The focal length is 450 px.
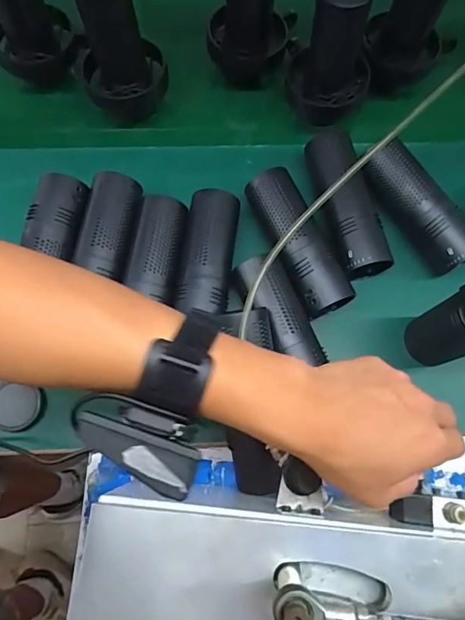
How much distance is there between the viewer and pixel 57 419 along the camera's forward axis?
1.476ft

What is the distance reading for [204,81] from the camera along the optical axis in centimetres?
57.3

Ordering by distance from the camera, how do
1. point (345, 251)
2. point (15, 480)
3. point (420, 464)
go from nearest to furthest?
point (420, 464) < point (345, 251) < point (15, 480)

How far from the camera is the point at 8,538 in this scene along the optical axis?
1.080m

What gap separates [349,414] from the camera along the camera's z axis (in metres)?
0.251

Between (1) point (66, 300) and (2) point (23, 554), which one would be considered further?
(2) point (23, 554)

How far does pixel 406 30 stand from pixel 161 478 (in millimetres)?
542

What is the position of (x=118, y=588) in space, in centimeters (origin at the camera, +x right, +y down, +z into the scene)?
(-7.0, 17.1, 28.4)

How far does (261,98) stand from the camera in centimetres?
58.7

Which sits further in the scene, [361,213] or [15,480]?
[15,480]

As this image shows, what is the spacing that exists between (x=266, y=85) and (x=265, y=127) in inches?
2.08

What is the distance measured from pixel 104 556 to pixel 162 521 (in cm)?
4.1

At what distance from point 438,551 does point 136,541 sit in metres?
0.198

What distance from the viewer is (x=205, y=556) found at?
0.954 feet

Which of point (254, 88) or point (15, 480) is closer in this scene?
point (254, 88)

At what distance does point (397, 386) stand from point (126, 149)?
417mm

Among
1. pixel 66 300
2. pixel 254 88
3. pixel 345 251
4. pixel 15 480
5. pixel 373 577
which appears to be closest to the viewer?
pixel 66 300

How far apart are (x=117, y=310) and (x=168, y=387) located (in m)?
0.050

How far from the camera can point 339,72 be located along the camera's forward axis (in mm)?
505

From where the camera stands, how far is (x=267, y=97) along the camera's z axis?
0.584m

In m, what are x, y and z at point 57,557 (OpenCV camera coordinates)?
(-0.406, 0.574, 1.068)

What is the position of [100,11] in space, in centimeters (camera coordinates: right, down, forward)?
(-13.8, -31.1, 45.3)

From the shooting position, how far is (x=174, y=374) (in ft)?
0.765
